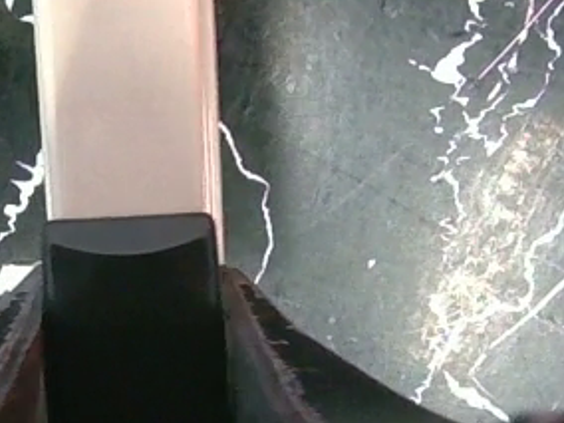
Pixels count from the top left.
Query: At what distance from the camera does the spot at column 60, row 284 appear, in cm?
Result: The scene depth at the spot at column 60, row 284 is 11.8 centimetres.
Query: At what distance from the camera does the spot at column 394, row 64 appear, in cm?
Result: The scene depth at the spot at column 394, row 64 is 16.1 centimetres.
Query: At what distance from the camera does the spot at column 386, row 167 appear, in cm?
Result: The scene depth at the spot at column 386, row 167 is 16.8 centimetres.
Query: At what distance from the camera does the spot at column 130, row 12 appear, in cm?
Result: The scene depth at the spot at column 130, row 12 is 11.6 centimetres.
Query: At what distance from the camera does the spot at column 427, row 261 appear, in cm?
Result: The scene depth at the spot at column 427, row 261 is 17.7 centimetres.
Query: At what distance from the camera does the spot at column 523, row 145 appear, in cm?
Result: The scene depth at the spot at column 523, row 145 is 17.1 centimetres.
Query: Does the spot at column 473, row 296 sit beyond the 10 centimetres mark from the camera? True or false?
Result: true
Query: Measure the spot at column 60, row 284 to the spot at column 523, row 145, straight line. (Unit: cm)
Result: The direct distance between the spot at column 60, row 284 and the spot at column 523, row 145 works out to 10.2 centimetres.
